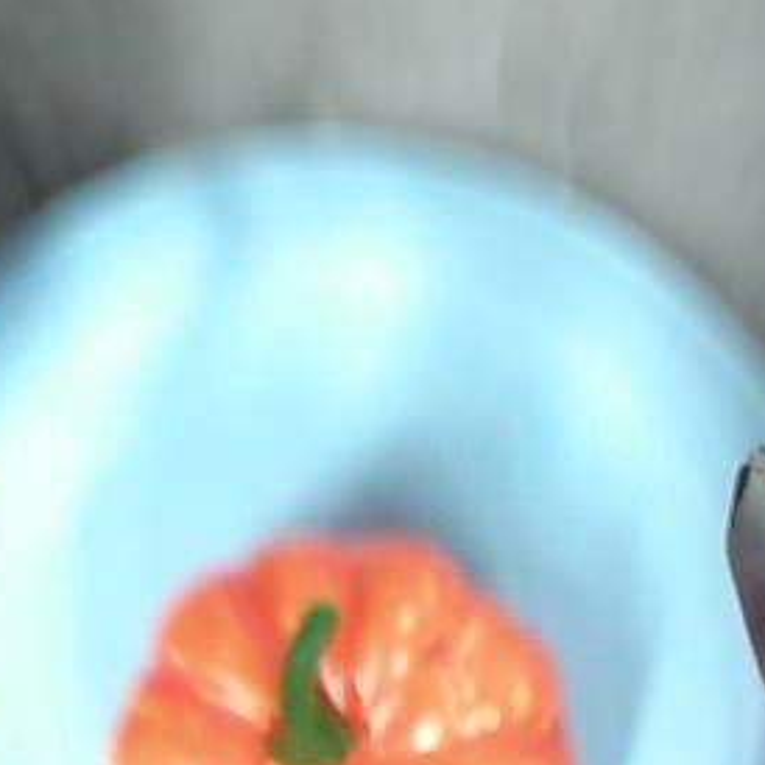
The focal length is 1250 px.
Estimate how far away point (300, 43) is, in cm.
30.0
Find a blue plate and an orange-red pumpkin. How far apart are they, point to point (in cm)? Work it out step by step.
Blue plate: at (221, 344), depth ≈ 27.3 cm
Orange-red pumpkin: at (342, 735), depth ≈ 19.5 cm
Offset in the image plane ≈ 6.0 cm
Depth offset = 27.3 - 19.5 = 7.8 cm
Straight-line distance = √(offset in the image plane² + depth offset²) = √(6.0² + 7.8²) = 9.8 cm
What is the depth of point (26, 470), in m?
0.268
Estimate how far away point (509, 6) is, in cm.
29.8
